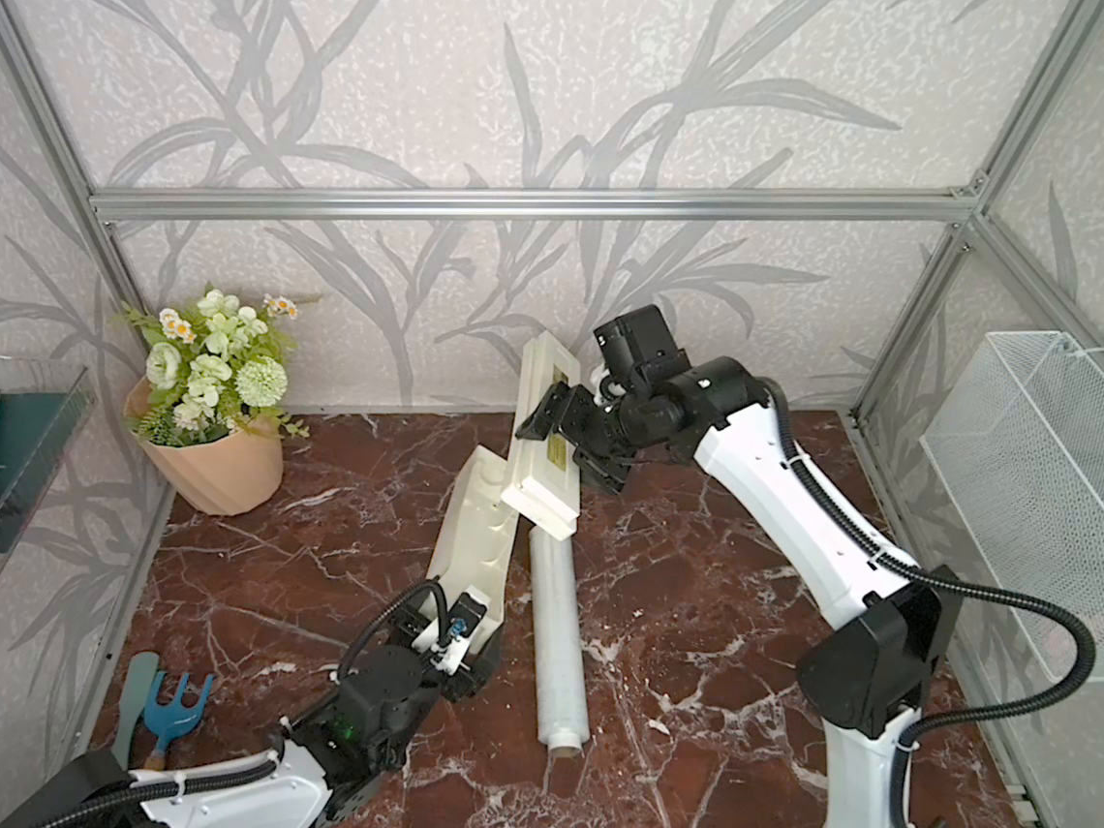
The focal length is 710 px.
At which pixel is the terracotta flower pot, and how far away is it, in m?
(238, 471), 0.970 m
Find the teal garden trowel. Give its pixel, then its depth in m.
(141, 673), 0.916 m
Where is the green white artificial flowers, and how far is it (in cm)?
(218, 369), 88.3 cm
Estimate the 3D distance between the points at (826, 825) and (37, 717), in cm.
90.5
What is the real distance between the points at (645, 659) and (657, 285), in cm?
55.7
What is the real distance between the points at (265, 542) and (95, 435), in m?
0.282
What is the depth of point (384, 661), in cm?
64.7
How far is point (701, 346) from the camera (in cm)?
118.5
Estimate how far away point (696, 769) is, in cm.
85.6
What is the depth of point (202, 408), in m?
0.892
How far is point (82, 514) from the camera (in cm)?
98.5
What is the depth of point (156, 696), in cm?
89.2
